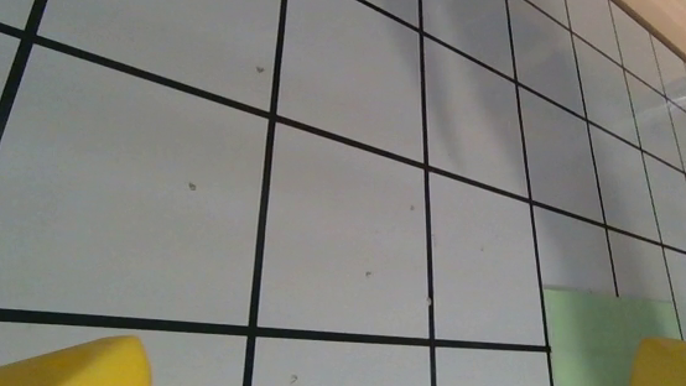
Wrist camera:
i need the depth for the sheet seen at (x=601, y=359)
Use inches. 13.5 inches
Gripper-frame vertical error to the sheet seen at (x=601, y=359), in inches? 7.5 inches down
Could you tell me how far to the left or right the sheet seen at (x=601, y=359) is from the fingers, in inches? 6.0 inches to the right
